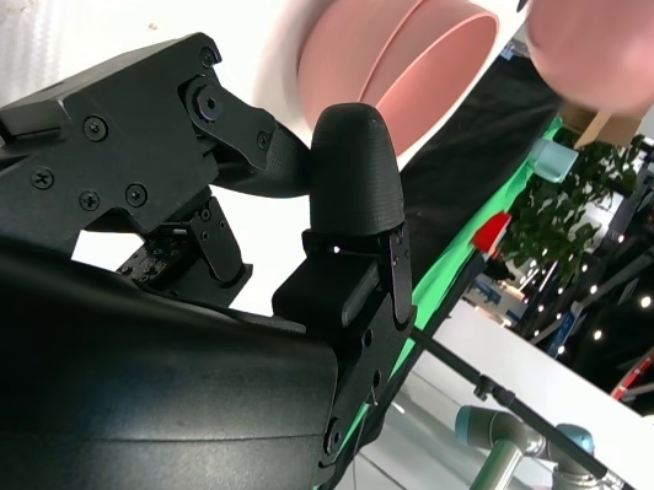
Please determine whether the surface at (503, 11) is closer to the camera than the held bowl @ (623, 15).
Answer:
No
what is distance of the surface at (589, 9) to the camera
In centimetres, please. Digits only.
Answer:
26.8
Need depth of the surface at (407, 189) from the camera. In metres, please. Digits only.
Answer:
0.940
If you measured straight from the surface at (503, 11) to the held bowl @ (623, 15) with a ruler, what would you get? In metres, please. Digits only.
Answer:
0.393
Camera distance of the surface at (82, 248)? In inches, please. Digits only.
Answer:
8.3
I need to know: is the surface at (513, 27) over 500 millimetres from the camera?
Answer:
Yes
